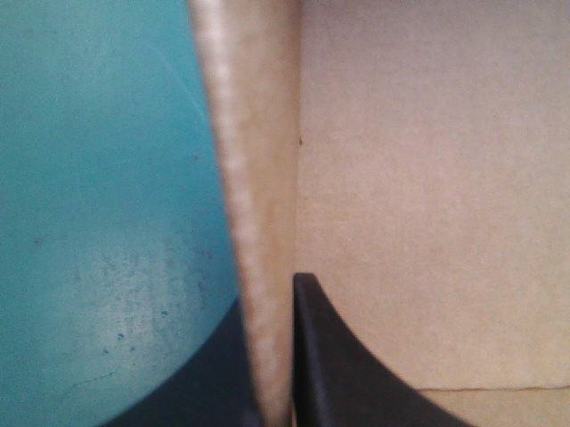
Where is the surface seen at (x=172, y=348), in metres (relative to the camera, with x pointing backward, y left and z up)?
(-0.263, 0.065, -0.093)

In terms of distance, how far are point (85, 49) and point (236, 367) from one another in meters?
0.26

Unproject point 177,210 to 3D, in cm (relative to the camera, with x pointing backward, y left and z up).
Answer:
(-26.7, 6.3, -1.1)

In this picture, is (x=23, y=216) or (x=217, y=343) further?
(x=23, y=216)

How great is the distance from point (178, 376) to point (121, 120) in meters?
0.23

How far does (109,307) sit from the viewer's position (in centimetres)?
26.8

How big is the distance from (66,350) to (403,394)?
0.26 m

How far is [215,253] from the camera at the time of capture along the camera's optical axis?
263 mm

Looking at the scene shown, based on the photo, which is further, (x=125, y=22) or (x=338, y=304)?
(x=125, y=22)

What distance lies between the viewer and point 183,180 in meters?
0.27

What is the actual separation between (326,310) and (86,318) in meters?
0.22

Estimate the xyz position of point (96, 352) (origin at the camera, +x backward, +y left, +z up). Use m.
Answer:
(-0.268, 0.112, -0.097)

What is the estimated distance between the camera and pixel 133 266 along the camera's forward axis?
268 mm

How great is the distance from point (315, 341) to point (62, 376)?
0.813ft

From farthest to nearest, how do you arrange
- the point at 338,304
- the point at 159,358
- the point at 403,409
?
1. the point at 159,358
2. the point at 338,304
3. the point at 403,409

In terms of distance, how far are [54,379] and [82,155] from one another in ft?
0.45

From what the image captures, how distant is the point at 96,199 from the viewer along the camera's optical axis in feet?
0.89

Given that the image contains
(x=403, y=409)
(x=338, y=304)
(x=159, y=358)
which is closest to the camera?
(x=403, y=409)

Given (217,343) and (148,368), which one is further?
(148,368)

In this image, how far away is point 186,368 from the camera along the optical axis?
0.07 m

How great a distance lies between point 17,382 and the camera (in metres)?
0.27

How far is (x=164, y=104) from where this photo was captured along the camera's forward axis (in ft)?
0.89

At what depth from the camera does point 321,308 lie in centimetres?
9.6
